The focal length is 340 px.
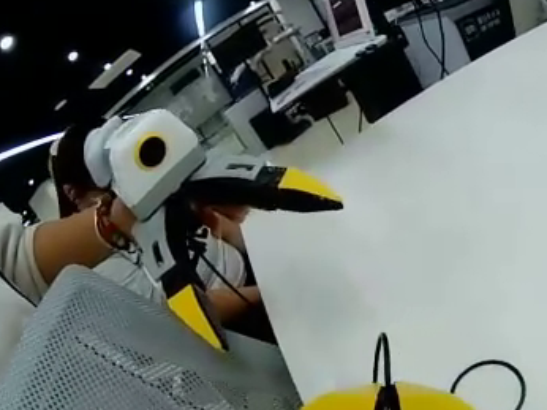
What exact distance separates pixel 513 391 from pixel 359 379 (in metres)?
0.101

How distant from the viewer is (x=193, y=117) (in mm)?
5542

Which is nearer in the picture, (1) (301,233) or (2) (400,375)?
(2) (400,375)

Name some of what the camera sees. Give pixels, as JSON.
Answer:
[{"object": "thin black rubber ring", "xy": [383, 349]}]

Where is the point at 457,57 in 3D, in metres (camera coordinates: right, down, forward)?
(1.070, -0.950, 1.705)

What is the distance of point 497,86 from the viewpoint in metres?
0.390

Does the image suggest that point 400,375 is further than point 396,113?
No

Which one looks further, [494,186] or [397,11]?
[397,11]

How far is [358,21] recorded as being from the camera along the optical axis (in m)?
0.613

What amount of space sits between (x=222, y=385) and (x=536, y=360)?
0.206 meters

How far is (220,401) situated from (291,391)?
6.9 centimetres

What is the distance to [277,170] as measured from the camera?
246 millimetres

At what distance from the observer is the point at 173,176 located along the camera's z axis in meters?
0.259

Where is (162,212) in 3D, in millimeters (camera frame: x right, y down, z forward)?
(-90, 5, 258)

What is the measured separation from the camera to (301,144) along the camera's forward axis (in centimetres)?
333.4

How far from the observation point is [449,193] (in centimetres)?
27.9

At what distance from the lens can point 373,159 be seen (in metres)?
0.429

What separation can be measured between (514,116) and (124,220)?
0.435m
